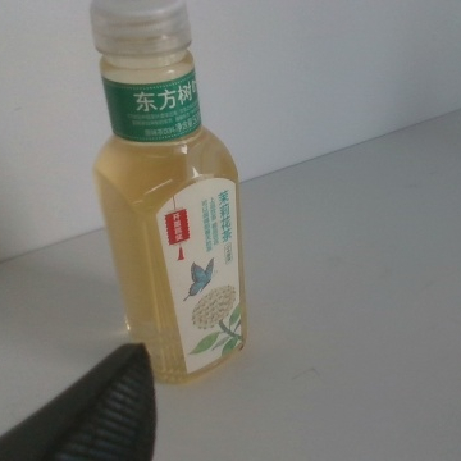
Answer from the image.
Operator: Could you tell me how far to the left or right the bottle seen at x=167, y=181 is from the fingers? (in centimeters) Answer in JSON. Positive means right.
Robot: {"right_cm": -7.1}
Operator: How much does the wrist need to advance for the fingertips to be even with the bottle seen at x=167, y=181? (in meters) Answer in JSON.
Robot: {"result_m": 0.157}
